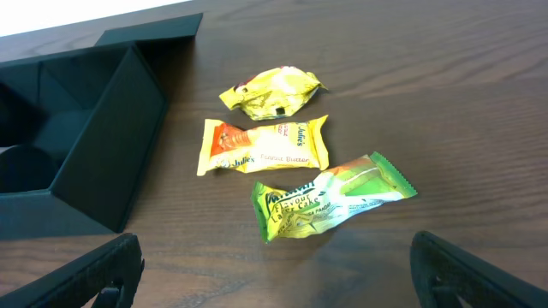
Calculate the distance from point (475, 88) to point (188, 233).
Options: 67.4 centimeters | 30.9 centimeters

30.9 centimeters

Calculate the distance from point (398, 140) to point (128, 109).
Options: 14.8 centimeters | 25.9 centimeters

25.9 centimeters

Calculate the distance from point (461, 72) to point (141, 151).
Options: 69.3 centimeters | 34.8 centimeters

34.8 centimeters

Give me the depth of point (188, 233).
Options: 11.8 centimeters | 33.0 centimeters | 23.4 centimeters | 16.6 centimeters

23.4 centimeters

Distance of point (461, 72) from the lens?
Options: 62.3 centimeters | 13.9 centimeters | 29.4 centimeters

29.4 centimeters

What's the distance from my viewpoint to point (128, 109)?
Options: 27.0 centimeters | 47.1 centimeters

27.0 centimeters

Depth-wise, point (475, 88) or point (446, 260): which comes first?
Options: point (475, 88) | point (446, 260)

point (446, 260)

